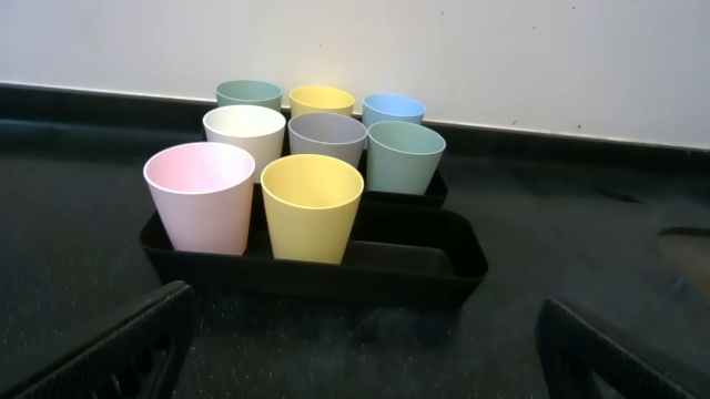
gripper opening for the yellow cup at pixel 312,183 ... 6 cm
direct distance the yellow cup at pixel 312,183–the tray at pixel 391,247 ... 10 cm
